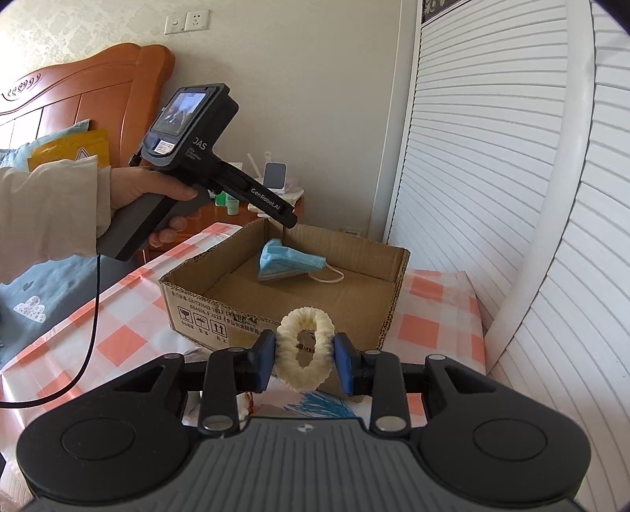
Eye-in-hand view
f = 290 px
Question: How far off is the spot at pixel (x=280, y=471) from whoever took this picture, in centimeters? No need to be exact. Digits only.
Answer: 4

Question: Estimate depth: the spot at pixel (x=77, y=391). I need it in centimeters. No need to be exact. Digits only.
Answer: 24

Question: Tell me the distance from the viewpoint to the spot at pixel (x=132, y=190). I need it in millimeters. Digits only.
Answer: 211

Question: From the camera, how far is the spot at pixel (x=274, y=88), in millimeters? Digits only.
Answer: 879

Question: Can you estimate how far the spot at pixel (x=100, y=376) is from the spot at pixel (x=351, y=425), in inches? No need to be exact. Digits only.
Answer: 13

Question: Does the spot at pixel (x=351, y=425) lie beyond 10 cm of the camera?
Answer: No

